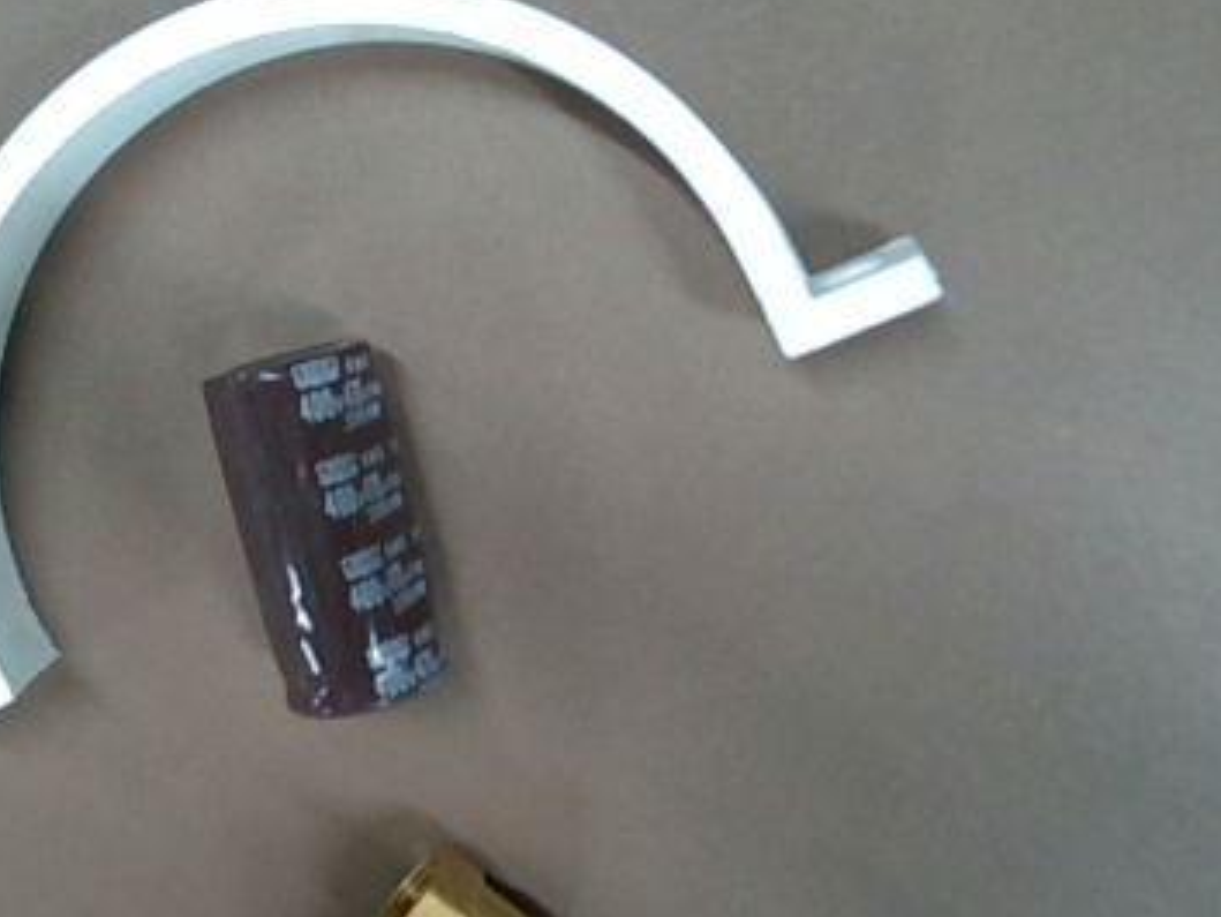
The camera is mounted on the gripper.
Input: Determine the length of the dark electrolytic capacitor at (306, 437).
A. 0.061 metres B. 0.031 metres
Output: A
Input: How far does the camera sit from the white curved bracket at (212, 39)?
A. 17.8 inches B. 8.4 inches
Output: B
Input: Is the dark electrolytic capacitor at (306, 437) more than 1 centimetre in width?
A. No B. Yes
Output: B
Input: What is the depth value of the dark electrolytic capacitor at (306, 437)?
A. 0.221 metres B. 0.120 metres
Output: A
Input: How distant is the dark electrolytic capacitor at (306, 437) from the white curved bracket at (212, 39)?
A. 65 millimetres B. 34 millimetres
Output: A
